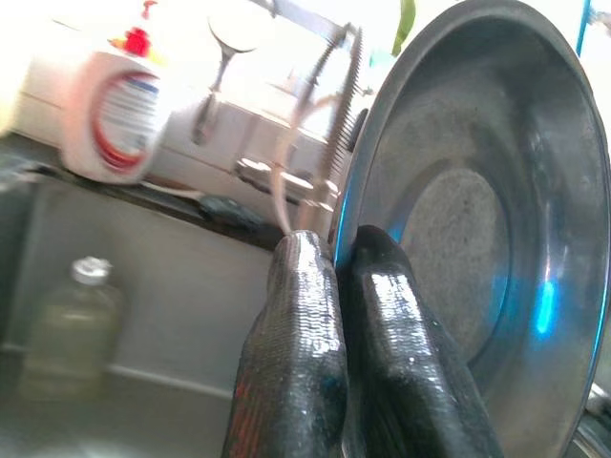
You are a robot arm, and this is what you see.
(1) What's the distance from my viewpoint to point (599, 198)? Roughly is fine. Use a full sentence.
Solution: The z-distance from the camera to point (599, 198) is 184 mm.
(2) depth from camera for point (579, 305)
Roughly is fine. Use a full sentence.
Solution: The depth of point (579, 305) is 189 mm.
(3) What distance is there between point (599, 198) and point (73, 30)? Roughly is fine. Use a full sentence.
Solution: As the crow flies, point (599, 198) to point (73, 30) is 498 mm.
(4) Camera-wise, point (73, 30) or point (586, 252), which is closer? Use a full sentence.
Solution: Of point (73, 30) and point (586, 252), the one in front from the camera's view is point (586, 252).
(5) Camera-wise, point (453, 68) or point (80, 109), which is closer? Use a full sentence.
Solution: The nearer to the camera, of point (453, 68) and point (80, 109), is point (453, 68).
(6) Find the depth of point (197, 209). Roughly is fine. Use a full sentence.
Solution: The image puts point (197, 209) at a depth of 438 mm.
(7) Let me check the distance from point (586, 252) to point (453, 68). Roughly is fine. Use a full sentence.
Solution: A straight line from point (586, 252) to point (453, 68) would be 124 mm long.
